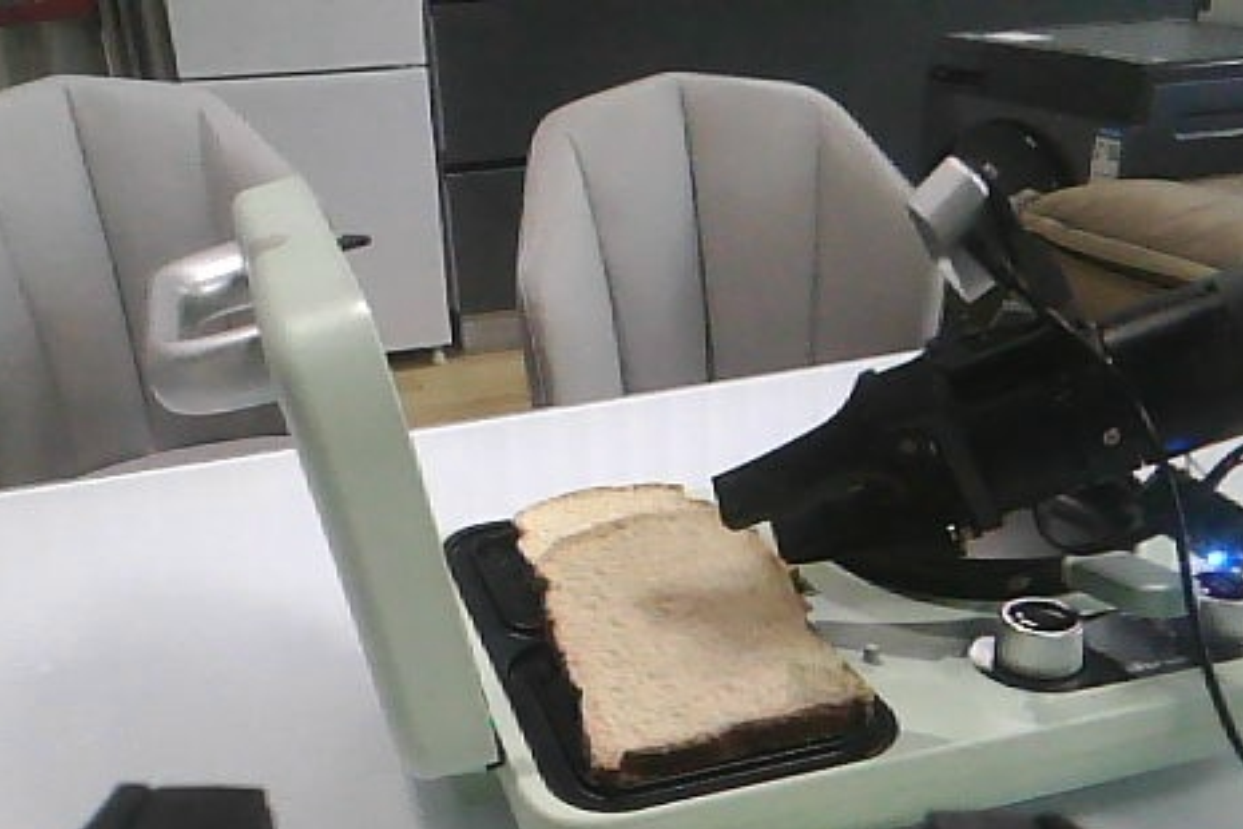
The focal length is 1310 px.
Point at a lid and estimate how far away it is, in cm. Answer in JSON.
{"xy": [327, 359], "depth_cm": 35.1}
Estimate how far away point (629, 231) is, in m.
1.422
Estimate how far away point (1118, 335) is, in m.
0.453
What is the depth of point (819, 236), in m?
1.447
